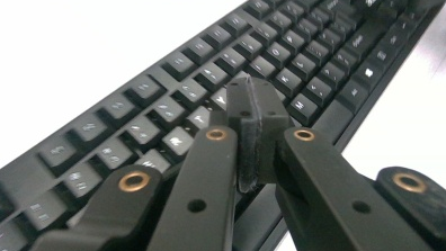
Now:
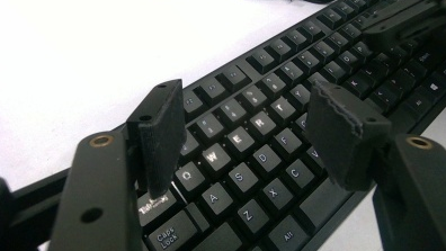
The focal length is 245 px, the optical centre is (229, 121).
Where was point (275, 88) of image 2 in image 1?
[193, 97]
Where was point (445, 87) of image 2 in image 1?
[380, 71]
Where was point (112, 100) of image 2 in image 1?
[0, 135]
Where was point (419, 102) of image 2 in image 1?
[355, 92]
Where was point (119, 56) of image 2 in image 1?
[11, 79]
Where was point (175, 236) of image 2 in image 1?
out of view
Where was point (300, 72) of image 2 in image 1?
[223, 74]
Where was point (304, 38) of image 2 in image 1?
[228, 34]
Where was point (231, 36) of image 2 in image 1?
[150, 39]
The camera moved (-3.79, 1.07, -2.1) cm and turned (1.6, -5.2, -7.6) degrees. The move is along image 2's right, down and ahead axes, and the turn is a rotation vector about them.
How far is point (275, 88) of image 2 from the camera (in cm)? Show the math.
Same point in image 1: (193, 97)
Lens distortion: small
With the camera's turn undone = (193, 97) rotated by (-1.6, 5.2, 7.6) degrees = (218, 101)
Shift in x = 218 - 275 = -57 px
Pixels from centre = 218 - 229 = -11 px
Depth = (focal length * move right - pixels from centre * move ahead) / shift = (245 * (-3.79) - (-11) * (-2.1)) / (-57) = (-928.55 - 23.1) / (-57) = -951.65 / (-57) = 16.7 cm
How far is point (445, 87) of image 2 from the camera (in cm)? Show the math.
Same point in image 1: (380, 71)
Lens distortion: small
With the camera's turn undone = (380, 71) rotated by (-1.6, 5.2, 7.6) degrees = (417, 98)
Shift in x = 417 - 445 = -28 px
Pixels from centre = 417 - 229 = 188 px
Depth = (focal length * move right - pixels from centre * move ahead) / shift = (245 * (-3.79) - 188 * (-2.1)) / (-28) = (-928.55 - (-394.8)) / (-28) = -533.75 / (-28) = 19.1 cm
